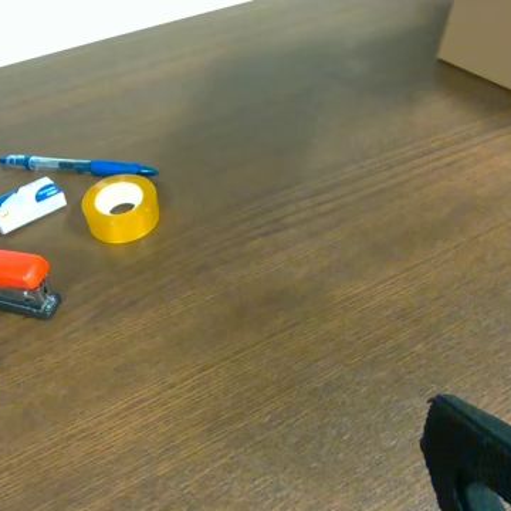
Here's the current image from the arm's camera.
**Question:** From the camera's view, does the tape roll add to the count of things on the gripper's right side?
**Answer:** no

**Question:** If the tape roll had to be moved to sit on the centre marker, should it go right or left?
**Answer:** right

